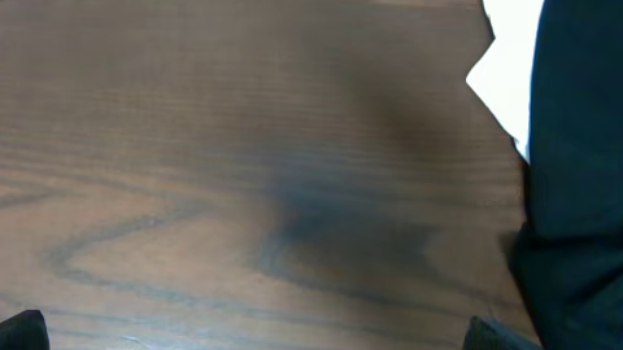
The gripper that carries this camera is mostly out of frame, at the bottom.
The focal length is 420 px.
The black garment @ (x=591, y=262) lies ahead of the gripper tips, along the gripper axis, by 12.9 cm.
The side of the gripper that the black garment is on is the right.
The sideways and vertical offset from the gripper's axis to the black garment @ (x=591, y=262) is 19.1 cm right and 6.3 cm down.
